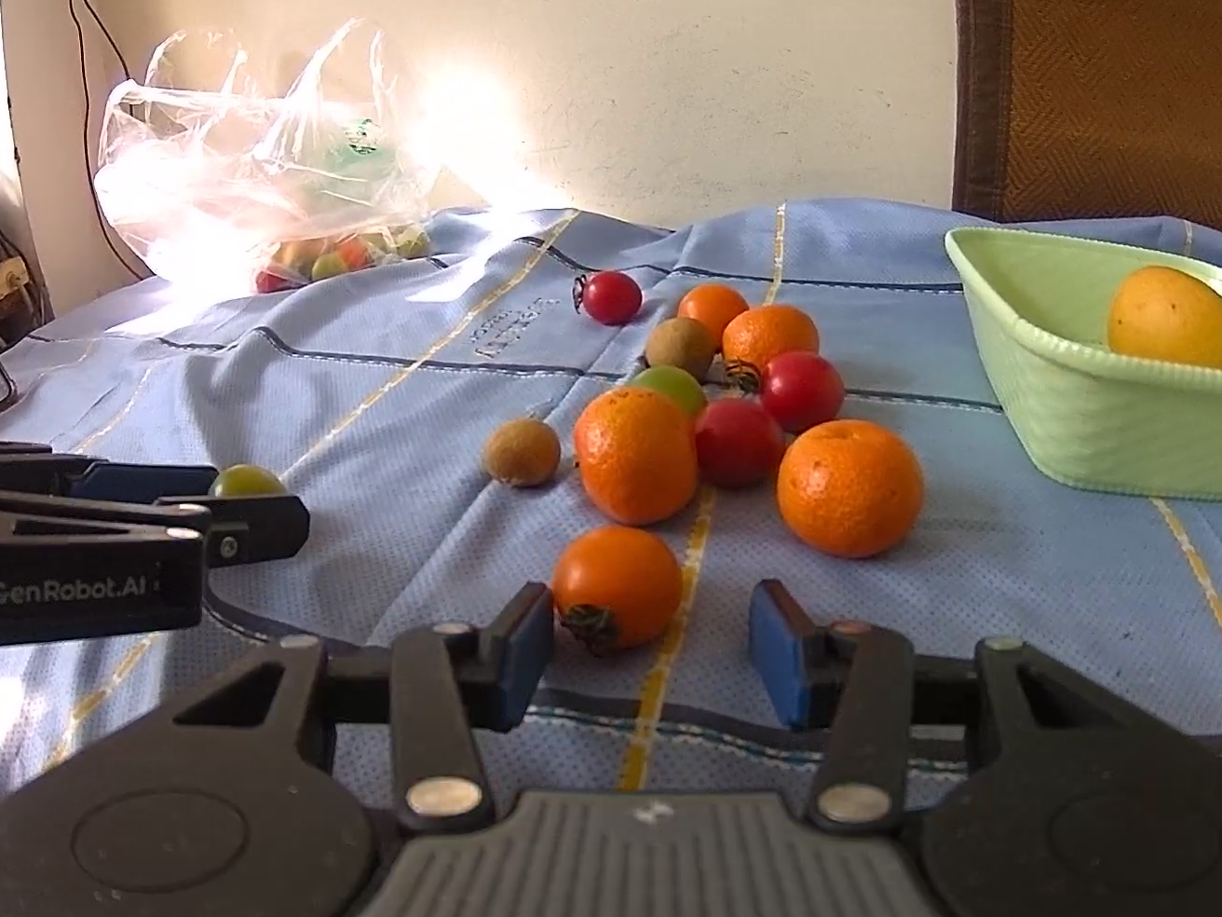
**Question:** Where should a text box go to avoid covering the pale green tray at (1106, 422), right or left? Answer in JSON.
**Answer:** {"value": "left"}

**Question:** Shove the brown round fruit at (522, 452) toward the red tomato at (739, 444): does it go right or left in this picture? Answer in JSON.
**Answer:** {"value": "right"}

